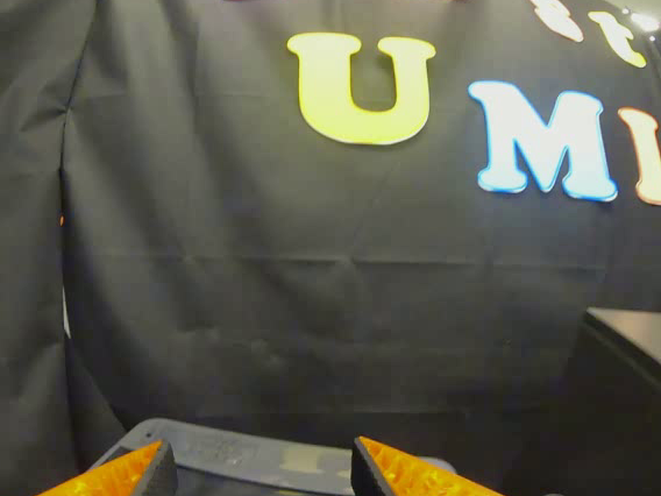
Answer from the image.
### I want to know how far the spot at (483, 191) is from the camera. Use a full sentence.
The estimated depth of the spot at (483, 191) from the camera is 77.0 cm.

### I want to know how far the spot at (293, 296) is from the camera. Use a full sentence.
The estimated depth of the spot at (293, 296) from the camera is 74.6 cm.

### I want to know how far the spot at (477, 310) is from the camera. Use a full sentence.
The estimated depth of the spot at (477, 310) from the camera is 77.2 cm.

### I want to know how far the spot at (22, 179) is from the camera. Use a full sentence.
The estimated depth of the spot at (22, 179) from the camera is 51.7 cm.

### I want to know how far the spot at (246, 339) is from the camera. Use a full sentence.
The estimated depth of the spot at (246, 339) from the camera is 73.3 cm.

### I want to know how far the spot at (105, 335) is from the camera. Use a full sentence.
The estimated depth of the spot at (105, 335) from the camera is 63.8 cm.

